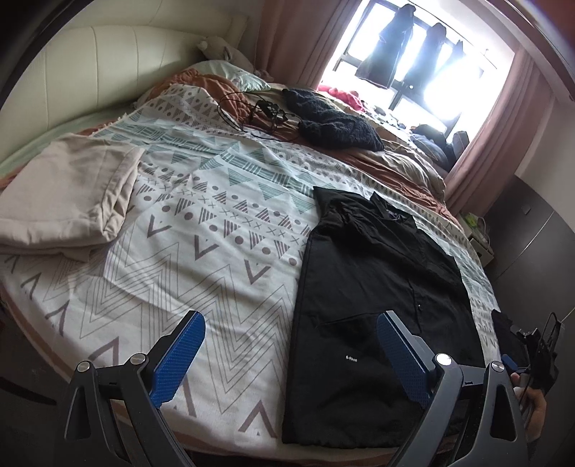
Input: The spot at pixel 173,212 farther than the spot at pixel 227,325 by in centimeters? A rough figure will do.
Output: 8 cm.
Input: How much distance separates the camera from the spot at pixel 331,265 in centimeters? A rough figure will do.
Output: 36 cm.
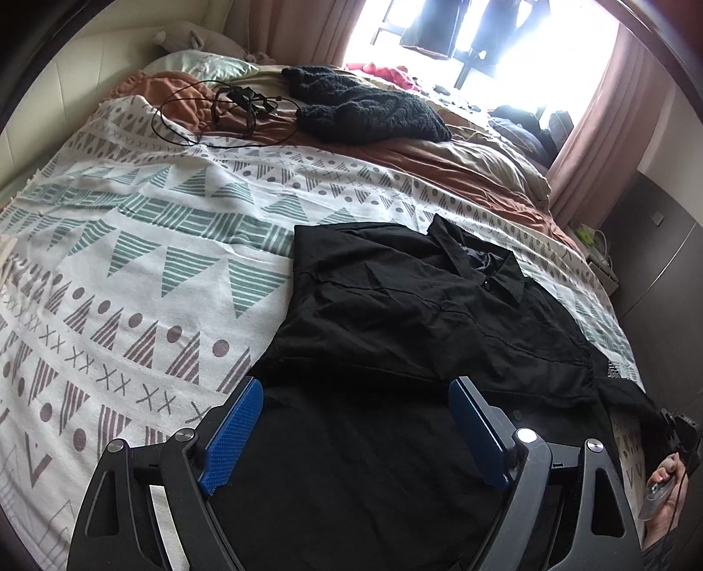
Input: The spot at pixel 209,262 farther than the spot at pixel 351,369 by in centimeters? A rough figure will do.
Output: 6 cm.
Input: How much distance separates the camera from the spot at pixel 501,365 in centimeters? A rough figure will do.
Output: 24 cm.
